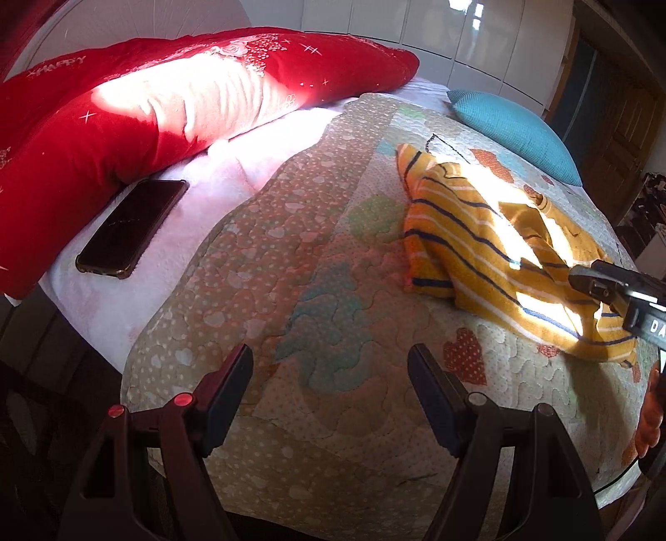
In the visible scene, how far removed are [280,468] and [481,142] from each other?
0.651 meters

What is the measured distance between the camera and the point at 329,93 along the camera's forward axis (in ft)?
1.386

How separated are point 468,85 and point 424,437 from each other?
2264mm

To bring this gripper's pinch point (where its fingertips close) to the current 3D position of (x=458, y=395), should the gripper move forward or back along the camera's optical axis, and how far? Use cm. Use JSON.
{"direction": "back", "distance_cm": 5.6}

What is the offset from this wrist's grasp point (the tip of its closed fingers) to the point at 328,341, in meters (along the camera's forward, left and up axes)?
(0.028, 0.001, -0.005)

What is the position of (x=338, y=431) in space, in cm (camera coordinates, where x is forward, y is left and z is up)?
(12.7, -0.5, -8.7)

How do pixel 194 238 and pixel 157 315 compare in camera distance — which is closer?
pixel 157 315

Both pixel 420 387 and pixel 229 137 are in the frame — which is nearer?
pixel 420 387

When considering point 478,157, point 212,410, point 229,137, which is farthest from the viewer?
point 478,157

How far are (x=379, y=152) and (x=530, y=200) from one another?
0.868 ft

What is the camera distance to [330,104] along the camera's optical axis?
1.542 feet

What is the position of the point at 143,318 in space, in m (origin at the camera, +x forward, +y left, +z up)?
(0.154, 0.141, -0.030)

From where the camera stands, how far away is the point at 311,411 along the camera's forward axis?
0.433ft

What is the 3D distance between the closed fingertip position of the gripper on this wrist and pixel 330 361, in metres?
0.025

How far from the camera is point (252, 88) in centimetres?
28.1

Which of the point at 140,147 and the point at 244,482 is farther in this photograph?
the point at 140,147

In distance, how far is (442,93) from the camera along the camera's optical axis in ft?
2.903

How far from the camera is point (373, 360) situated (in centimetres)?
15.5

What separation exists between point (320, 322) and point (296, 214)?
0.113 m

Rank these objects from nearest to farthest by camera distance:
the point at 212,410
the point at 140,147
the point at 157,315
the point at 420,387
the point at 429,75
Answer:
the point at 212,410, the point at 420,387, the point at 157,315, the point at 140,147, the point at 429,75

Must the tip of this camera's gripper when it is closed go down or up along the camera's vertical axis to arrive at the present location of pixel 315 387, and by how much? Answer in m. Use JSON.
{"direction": "down", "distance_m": 0.029}

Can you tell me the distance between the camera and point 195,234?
214 mm

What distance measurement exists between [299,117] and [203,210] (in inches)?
10.73

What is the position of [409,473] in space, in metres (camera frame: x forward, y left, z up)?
(0.116, -0.048, -0.117)

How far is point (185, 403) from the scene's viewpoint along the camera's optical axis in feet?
0.220

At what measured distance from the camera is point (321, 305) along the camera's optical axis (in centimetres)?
17.4

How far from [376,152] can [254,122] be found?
0.636 ft
